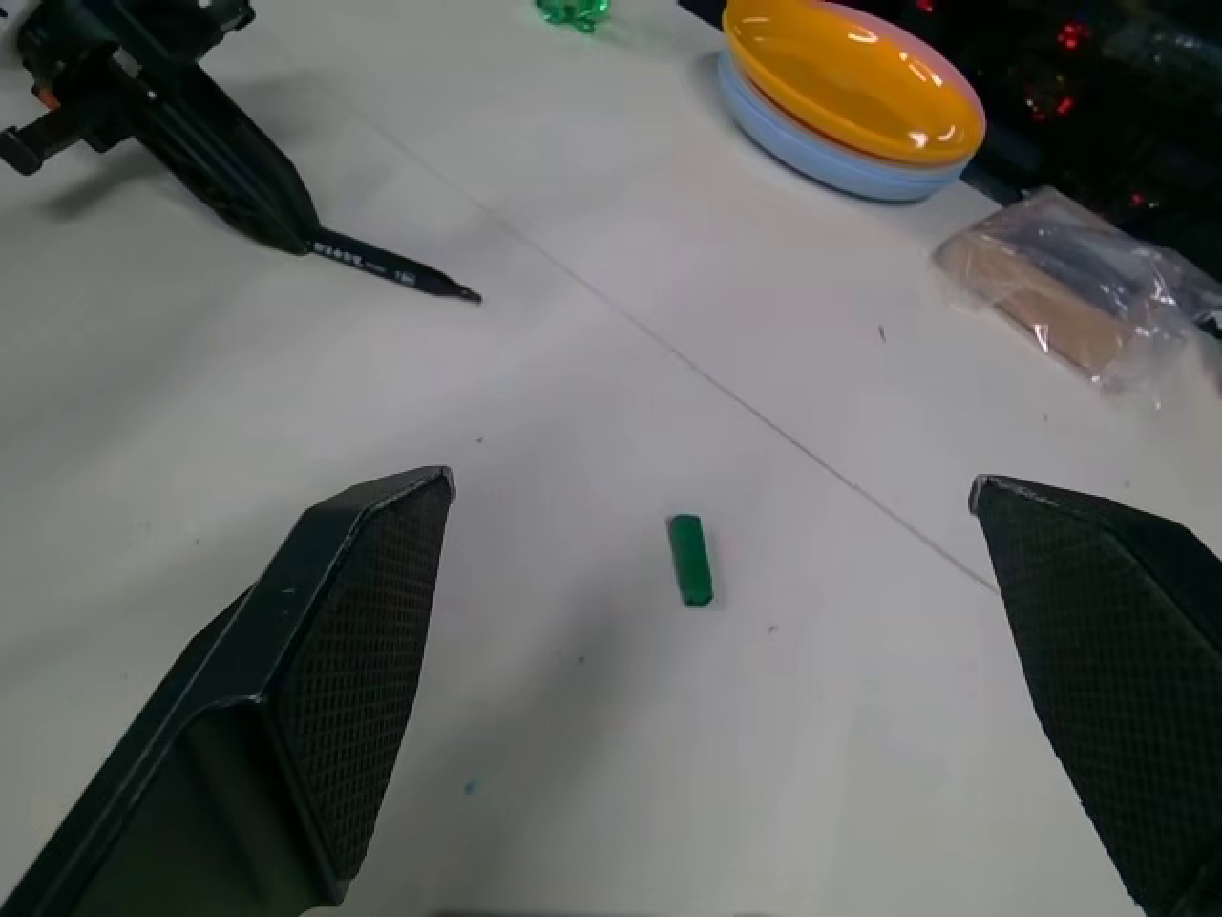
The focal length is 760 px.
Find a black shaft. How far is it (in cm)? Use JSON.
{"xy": [354, 253], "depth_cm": 32.2}
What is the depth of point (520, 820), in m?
0.200
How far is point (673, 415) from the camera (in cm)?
33.2
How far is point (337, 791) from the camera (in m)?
0.068
